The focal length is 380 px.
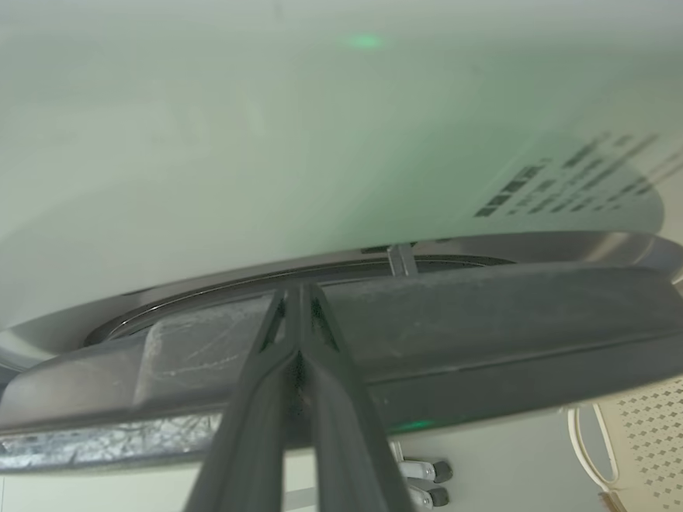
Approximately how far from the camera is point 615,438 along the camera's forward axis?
428mm

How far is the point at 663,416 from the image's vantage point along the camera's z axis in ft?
1.431

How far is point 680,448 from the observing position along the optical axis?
1.399 feet

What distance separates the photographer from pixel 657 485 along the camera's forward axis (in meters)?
0.414
